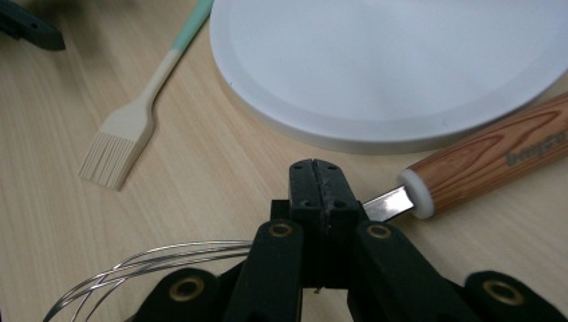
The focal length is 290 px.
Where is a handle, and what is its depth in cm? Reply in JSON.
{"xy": [523, 142], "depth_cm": 11.1}
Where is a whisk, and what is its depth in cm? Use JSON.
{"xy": [196, 251], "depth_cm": 13.9}
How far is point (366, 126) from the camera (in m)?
0.136
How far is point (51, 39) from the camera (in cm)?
17.7
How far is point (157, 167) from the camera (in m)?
0.164
